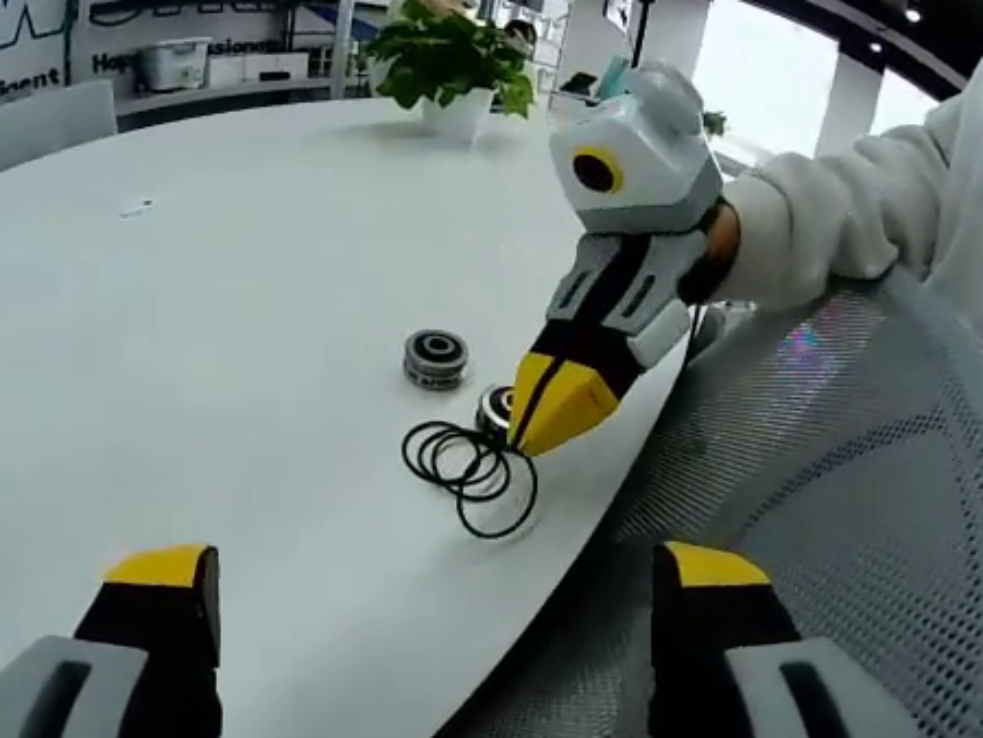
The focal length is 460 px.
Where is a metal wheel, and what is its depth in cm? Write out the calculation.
Pixel: (435, 359)
Edges: (403, 360), (468, 360)
Size in the image = 468 − 403 = 65 px
Actual size ≈ 4.1 cm
Depth = focal length × actual size / size in the image = 460 × 4.1 / 65 = 29.0 cm
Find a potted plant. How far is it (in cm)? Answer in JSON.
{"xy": [453, 60], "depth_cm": 78.9}
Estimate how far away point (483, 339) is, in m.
0.349
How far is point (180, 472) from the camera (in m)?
0.208
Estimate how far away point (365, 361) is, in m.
0.308
